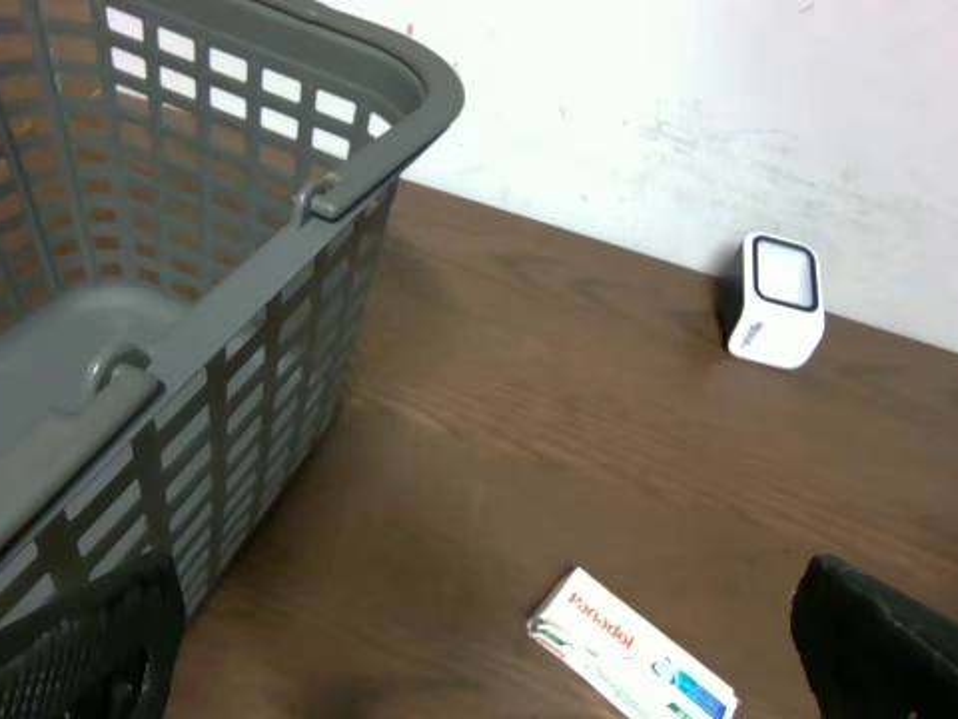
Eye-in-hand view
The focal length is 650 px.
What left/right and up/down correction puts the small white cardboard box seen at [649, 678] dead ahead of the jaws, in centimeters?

right: 10.1 centimeters; down: 27.5 centimeters

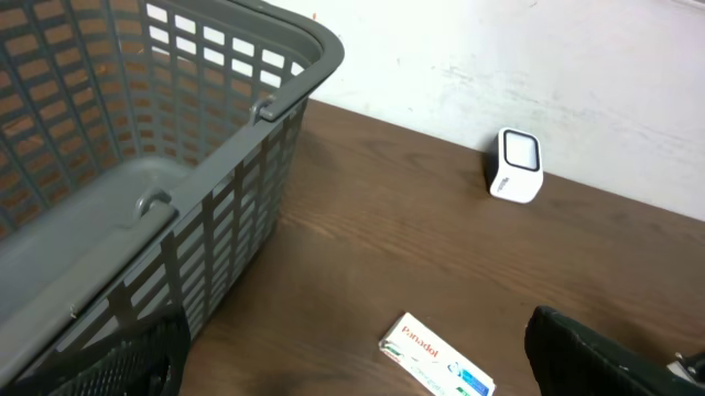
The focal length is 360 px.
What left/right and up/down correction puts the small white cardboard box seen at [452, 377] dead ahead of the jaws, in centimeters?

right: 10.7 centimeters; down: 27.7 centimeters

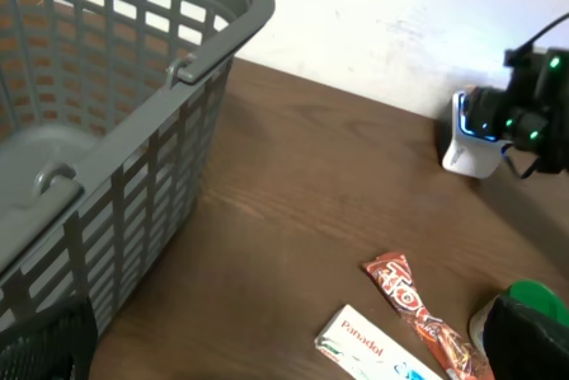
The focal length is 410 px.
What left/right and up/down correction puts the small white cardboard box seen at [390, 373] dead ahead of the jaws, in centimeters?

right: 9.9 centimeters; down: 27.6 centimeters

